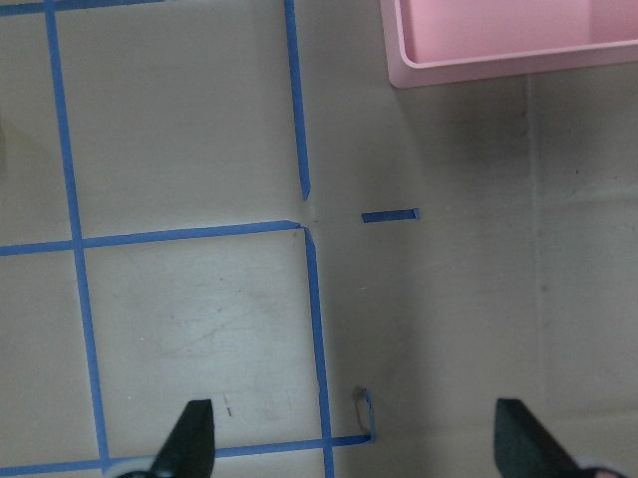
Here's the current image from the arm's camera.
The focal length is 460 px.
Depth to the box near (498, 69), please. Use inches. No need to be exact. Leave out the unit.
17
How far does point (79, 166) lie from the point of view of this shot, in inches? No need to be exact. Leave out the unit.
19
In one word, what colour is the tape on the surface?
Blue
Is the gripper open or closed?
It is open.
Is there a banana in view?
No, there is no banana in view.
